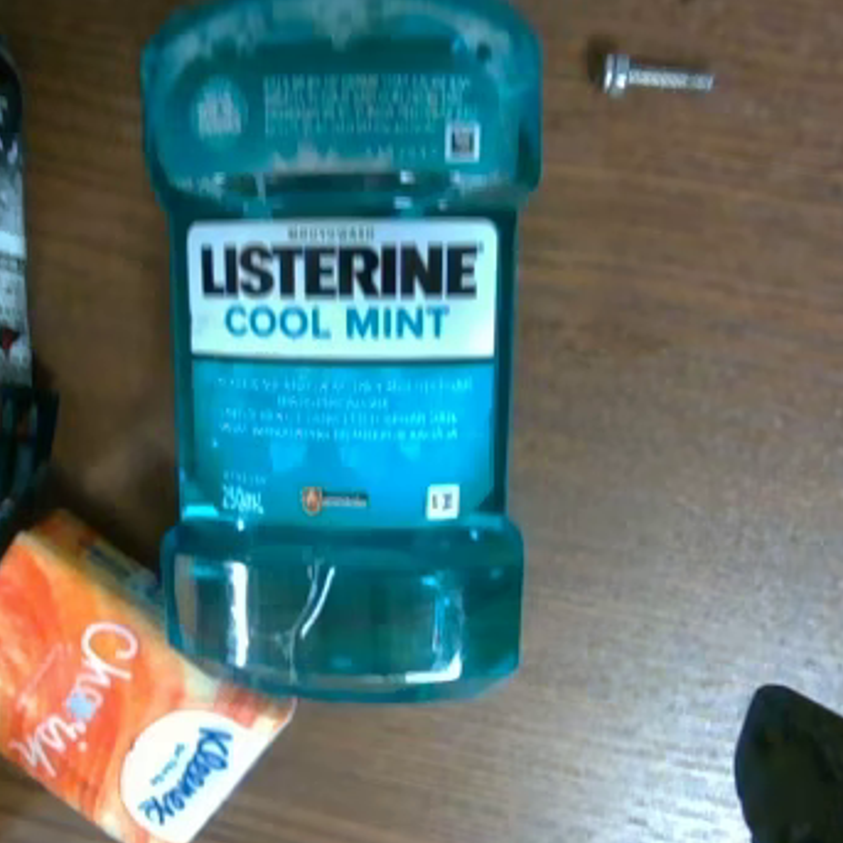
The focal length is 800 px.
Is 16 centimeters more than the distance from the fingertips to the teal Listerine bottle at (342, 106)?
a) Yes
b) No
a)
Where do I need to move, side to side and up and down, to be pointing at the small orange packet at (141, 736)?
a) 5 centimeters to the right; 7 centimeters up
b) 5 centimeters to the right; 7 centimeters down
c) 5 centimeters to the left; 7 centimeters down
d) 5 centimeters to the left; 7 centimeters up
c)
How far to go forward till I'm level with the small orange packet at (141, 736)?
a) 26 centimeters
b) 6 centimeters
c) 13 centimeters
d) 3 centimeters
b)
